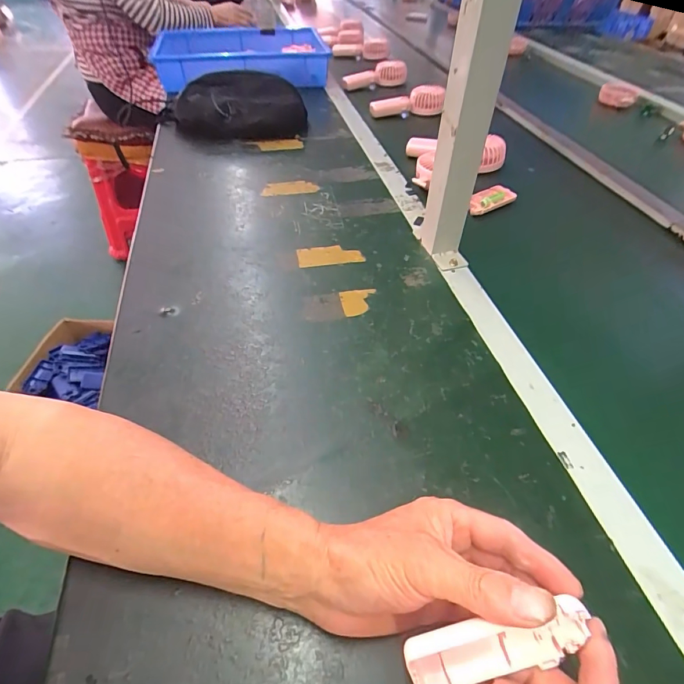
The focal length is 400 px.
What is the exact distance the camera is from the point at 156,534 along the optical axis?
10.09 inches

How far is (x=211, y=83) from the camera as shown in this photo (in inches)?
32.38

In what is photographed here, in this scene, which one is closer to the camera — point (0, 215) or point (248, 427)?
point (248, 427)

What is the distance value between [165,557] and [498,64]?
50.8 centimetres

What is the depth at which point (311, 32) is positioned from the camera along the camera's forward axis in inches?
45.57

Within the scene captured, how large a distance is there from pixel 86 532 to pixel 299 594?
0.470 ft

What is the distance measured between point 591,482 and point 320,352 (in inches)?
10.74

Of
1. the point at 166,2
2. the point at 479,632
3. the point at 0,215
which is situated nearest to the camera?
the point at 479,632

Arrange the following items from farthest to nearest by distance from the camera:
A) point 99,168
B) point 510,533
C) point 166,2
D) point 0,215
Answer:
1. point 0,215
2. point 99,168
3. point 166,2
4. point 510,533

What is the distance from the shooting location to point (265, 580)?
0.24 meters

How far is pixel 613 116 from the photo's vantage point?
114.4 centimetres

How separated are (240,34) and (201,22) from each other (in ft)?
0.37

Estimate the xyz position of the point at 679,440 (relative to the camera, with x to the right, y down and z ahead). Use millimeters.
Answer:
(656, 191, 783)

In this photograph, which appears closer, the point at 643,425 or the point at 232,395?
the point at 232,395

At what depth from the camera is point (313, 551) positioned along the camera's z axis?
236 millimetres

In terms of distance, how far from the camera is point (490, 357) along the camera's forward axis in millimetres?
425

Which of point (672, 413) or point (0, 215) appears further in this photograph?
point (0, 215)

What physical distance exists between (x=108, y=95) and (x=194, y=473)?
1.46 metres

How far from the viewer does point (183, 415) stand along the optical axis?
0.37 metres

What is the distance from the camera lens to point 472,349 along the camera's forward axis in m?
0.44

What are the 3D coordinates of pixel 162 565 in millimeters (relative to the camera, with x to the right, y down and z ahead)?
(-116, 144, 260)

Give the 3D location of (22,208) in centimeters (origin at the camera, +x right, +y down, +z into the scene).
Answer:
(-153.6, -64.0, 193.4)

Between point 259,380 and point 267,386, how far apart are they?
1.2 cm
